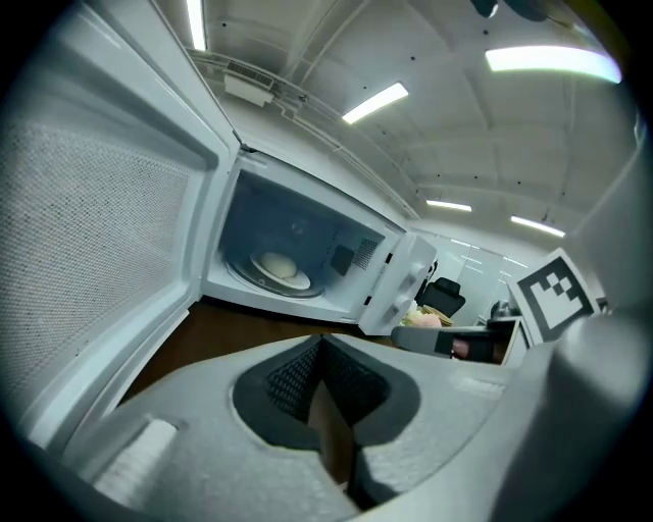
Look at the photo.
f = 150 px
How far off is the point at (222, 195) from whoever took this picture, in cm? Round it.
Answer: 18 centimeters
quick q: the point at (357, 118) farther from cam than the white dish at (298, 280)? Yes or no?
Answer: yes
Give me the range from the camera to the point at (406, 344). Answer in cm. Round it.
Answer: 13 centimeters
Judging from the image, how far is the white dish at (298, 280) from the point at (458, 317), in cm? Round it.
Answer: 464 centimeters
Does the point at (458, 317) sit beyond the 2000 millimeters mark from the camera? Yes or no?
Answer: yes
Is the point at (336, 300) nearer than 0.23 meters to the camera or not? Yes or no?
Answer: no
